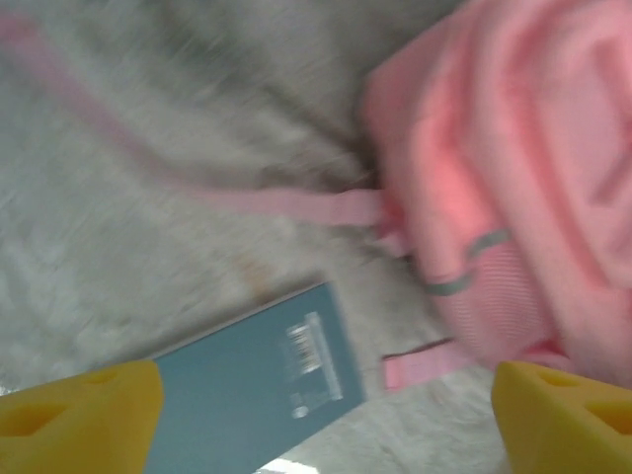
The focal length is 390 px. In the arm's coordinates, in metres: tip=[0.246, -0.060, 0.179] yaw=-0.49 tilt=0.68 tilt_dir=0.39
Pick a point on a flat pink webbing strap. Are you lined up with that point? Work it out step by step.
Flat pink webbing strap: pixel (287, 205)
Going straight down, the gripper lands at: (204, 309)
Error right in the picture ≈ 0.052 m
Error up in the picture ≈ 0.066 m
Picture right, in the arm's axes = (cos(yaw), sin(yaw)) = (cos(-0.49), sin(-0.49)) = (0.882, -0.471)
Picture up, in the arm's axes = (-sin(yaw), cos(yaw)) = (0.471, 0.882)
Move = error right · picture right + error up · picture up = 0.052 · (0.882, -0.471) + 0.066 · (0.471, 0.882) = (0.077, 0.034) m
New position = tip + move = (0.246, -0.060) + (0.077, 0.034) = (0.323, -0.026) m
Distance to move = √(0.077² + 0.034²) = 0.084 m
Lined up (within 0.02 m)? 0.084 ≥ 0.02, so no
